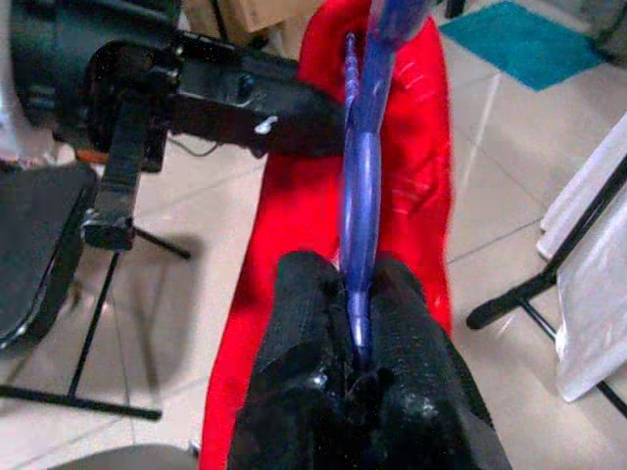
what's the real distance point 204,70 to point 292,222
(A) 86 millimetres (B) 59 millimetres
(B)
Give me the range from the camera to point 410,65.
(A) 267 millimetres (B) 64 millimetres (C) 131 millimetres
(C)
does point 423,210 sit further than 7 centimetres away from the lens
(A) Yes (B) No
(A)
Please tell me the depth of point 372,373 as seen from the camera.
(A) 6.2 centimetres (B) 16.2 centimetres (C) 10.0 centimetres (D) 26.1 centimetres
(A)
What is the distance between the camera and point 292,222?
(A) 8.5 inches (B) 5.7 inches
(B)
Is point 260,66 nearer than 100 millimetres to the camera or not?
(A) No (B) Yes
(A)
